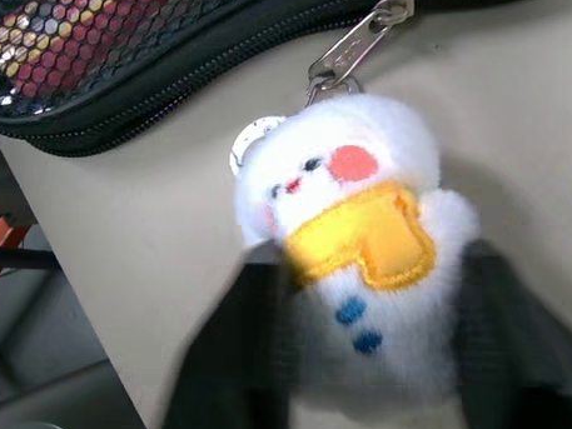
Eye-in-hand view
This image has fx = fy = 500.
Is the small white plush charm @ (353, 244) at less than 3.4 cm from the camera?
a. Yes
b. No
b.

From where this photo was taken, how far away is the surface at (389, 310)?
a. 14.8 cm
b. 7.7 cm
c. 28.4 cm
b.

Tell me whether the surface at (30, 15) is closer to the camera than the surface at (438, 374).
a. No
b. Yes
a.

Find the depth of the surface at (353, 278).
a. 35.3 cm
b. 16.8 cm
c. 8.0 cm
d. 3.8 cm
c.

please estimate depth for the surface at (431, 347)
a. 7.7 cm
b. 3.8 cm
a.

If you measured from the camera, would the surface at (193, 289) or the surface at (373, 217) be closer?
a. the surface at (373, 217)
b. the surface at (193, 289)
a.

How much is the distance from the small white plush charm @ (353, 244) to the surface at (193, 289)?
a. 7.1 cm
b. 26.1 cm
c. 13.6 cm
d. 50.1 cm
a.

